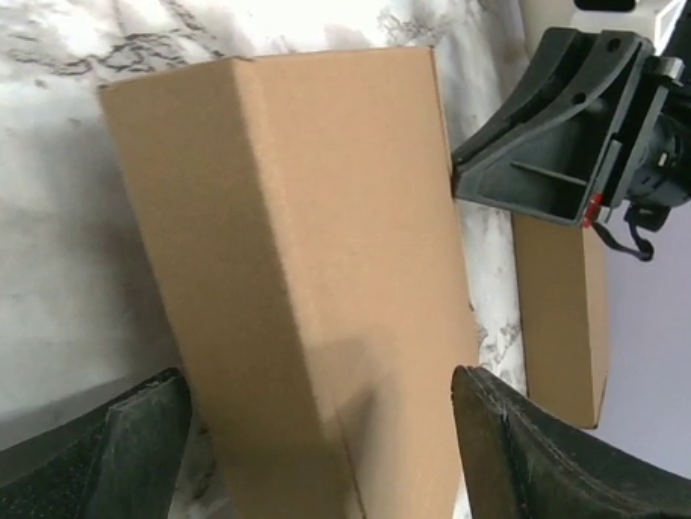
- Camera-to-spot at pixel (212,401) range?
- Around 13.0 centimetres.
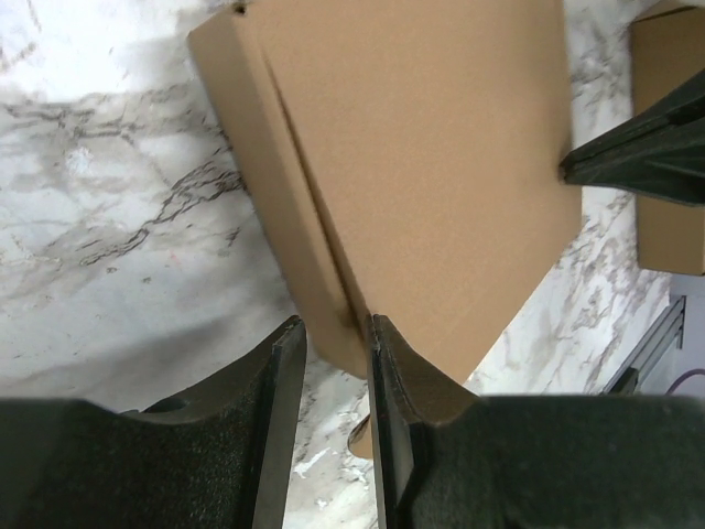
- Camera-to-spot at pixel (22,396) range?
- Around 12.1 centimetres.
